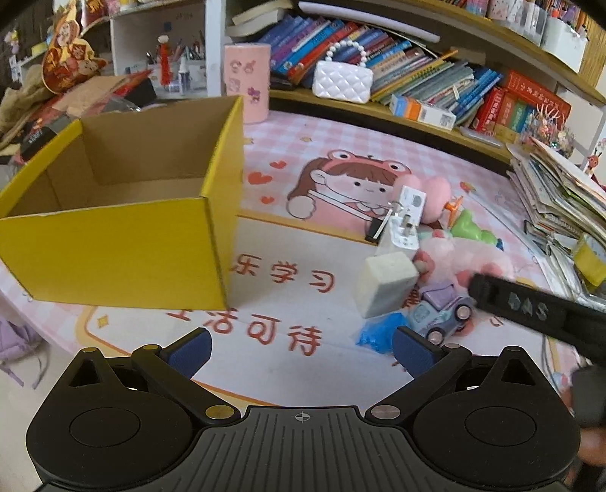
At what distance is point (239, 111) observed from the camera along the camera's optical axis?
0.269m

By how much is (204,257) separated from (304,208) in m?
0.180

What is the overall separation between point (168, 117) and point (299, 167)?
0.203m

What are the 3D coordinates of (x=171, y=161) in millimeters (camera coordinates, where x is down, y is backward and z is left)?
(-137, -339, 181)

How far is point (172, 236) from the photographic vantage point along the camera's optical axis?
168mm

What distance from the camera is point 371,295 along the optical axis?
22.3cm

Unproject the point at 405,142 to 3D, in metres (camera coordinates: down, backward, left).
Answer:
(-0.247, -0.527, -0.210)

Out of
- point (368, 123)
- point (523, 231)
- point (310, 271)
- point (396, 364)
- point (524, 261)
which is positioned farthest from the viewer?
point (368, 123)

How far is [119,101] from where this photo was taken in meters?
0.495

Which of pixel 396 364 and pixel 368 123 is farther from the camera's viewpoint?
pixel 368 123

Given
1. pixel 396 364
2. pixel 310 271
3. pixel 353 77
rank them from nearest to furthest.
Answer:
pixel 396 364 < pixel 310 271 < pixel 353 77

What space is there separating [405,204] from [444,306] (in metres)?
0.146

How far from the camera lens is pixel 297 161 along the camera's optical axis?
0.417 metres

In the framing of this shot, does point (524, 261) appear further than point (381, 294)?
Yes

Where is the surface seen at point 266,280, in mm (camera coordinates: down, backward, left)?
(18, -263, 36)

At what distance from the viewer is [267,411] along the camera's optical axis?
0.197 feet

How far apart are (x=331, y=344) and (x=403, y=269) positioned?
8.5 cm

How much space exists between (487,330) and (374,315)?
0.431ft

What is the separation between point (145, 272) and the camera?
0.636 ft

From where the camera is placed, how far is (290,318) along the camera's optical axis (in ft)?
0.782

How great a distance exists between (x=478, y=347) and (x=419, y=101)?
1.757 ft

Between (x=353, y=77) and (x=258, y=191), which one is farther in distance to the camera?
(x=353, y=77)

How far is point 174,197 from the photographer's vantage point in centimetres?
33.3
